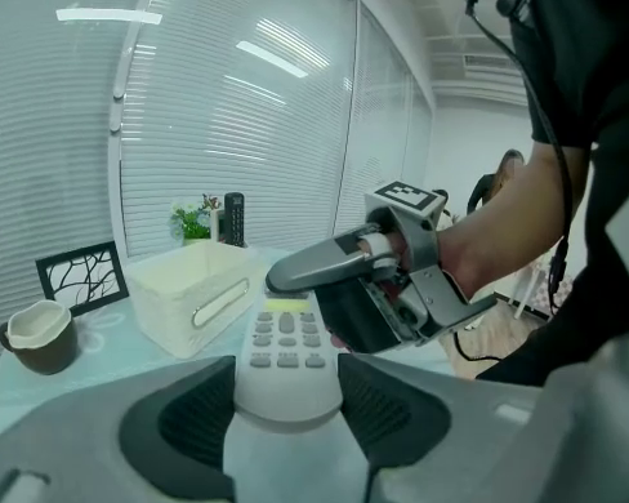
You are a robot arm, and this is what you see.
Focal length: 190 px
1. In the actual world, point (428, 125) is how far from point (353, 248)?
A. 1526 mm B. 3293 mm
B. 3293 mm
2. Which of point (210, 437) and point (415, 256) is the camera farther from?
A. point (415, 256) B. point (210, 437)
A. point (415, 256)
3. Please tell me the depth of point (424, 125) as seen from the camera.
A. 4797 mm B. 10200 mm C. 2256 mm D. 1061 mm
C. 2256 mm
4. Point (428, 125) and point (353, 248): which one is nearer to the camera?
A. point (428, 125) B. point (353, 248)
B. point (353, 248)
5. Say the depth of point (271, 323).
A. 33 mm B. 107 mm C. 49 mm D. 73 mm
B. 107 mm
6. How much distance separates the camera from point (160, 170)?
A. 194 mm B. 123 mm C. 304 mm D. 477 mm
D. 477 mm
